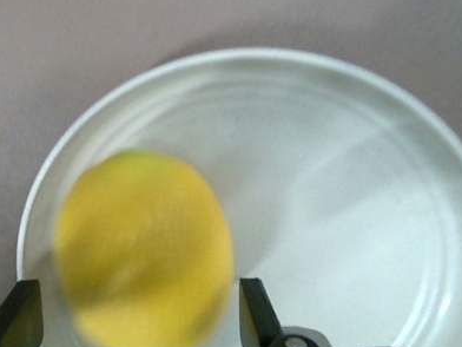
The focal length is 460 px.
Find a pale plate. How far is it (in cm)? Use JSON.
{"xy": [362, 211], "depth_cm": 19.3}
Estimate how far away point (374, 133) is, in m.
0.186
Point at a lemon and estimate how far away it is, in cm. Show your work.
Position in the image: (142, 233)
Edge pixels: (62, 289), (226, 225)
Span in pixels = sqrt((226 - 62)^2 + (289 - 225)^2) = 176 px
Physical span ≈ 7.4 cm
Distance = focal length * physical span / span in pixels = 460 * 7.4 / 176 = 19.3 cm
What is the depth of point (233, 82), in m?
0.188
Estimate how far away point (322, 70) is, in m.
0.180
